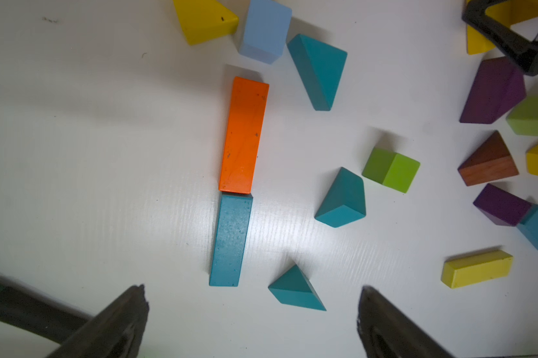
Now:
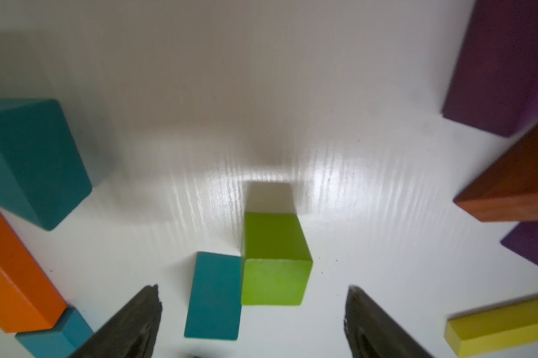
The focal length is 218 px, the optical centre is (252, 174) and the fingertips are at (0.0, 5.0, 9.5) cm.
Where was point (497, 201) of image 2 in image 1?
[477, 166]
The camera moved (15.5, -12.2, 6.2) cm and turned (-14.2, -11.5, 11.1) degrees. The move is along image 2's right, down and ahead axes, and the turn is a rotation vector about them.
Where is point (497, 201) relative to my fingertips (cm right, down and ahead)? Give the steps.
Same point in image 1: (477, 166)
Lens distortion: small
With the camera's turn undone = (477, 166) rotated by (14.2, 11.5, -11.1) degrees = (605, 32)
Parallax in y = 32 - 201 = -169 px
Pixels from centre = 32 - 174 = -142 px
Depth = (focal length * move down - pixels from centre * move ahead) / parallax = (218 * (-12.2) - (-142) * 6.2) / (-169) = (-2659.6 - (-880.4)) / (-169) = -1779.2 / (-169) = 10.5 cm
Right of the camera = (x - centre x) * depth / focal length = (497 - 252) * 10.5 / 218 = 11.8 cm
Down from the camera = (y - centre y) * depth / focal length = (201 - 174) * 10.5 / 218 = 1.3 cm
Offset = (right, down, depth) - fingertips = (11.8, 1.3, 10.5) - (0.0, 5.0, 9.5) = (11.8, -3.7, 1.0) cm
Would the fingertips close on that exact spot? no
